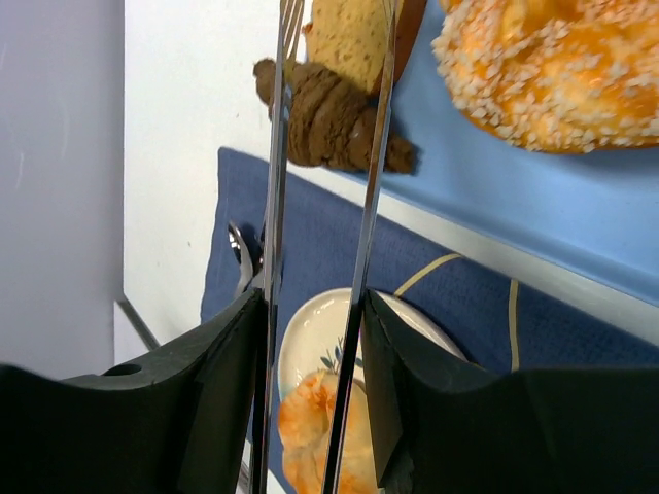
Has the spot at <30, 318> got more than 0.5 m of space between it and the camera?
Answer: yes
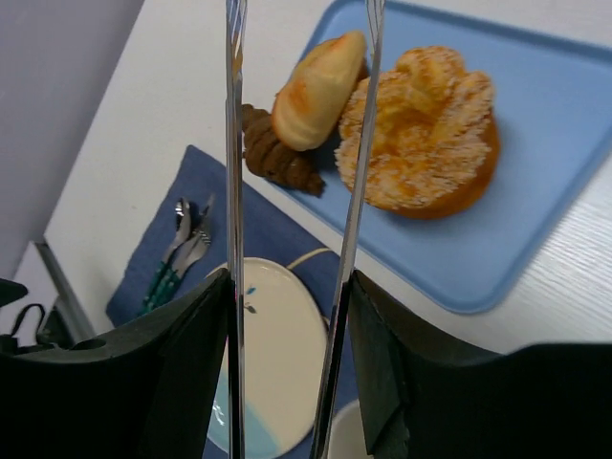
Has the spot at <463, 291> got more than 0.1 m of space between it and the camera?
Answer: yes
